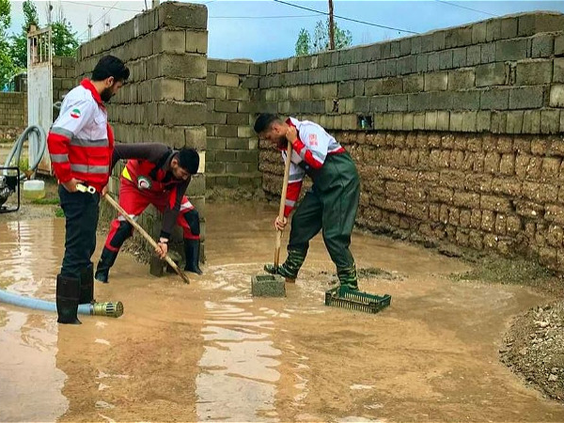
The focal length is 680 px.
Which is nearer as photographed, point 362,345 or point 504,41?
point 362,345

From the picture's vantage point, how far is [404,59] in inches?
349

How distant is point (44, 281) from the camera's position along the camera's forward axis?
5.91 meters

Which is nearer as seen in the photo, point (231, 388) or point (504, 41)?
point (231, 388)

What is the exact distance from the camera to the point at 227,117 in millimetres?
12479

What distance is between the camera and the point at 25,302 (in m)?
4.96

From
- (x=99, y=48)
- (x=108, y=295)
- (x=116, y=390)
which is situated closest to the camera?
(x=116, y=390)

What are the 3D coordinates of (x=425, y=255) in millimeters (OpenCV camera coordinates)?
(1726, 527, 8250)

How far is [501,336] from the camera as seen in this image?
5072 millimetres

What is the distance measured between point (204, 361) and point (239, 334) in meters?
0.61

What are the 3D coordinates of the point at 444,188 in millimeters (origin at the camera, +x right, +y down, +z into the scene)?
(1969, -280, 8330)

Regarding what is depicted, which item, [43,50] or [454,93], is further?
[43,50]

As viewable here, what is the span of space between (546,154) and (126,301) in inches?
172

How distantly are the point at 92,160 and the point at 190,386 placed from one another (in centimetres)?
179

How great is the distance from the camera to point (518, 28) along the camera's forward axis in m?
7.19

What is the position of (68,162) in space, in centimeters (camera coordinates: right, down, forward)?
(-139, -32, 437)

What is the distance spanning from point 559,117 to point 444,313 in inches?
96.9

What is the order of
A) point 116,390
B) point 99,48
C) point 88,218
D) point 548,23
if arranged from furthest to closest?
point 99,48, point 548,23, point 88,218, point 116,390

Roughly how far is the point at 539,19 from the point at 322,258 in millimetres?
3373

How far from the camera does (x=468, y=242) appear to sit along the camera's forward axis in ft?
26.3

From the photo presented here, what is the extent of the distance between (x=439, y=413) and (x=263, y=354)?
3.96 feet

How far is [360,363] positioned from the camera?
4264 millimetres

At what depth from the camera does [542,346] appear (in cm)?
460
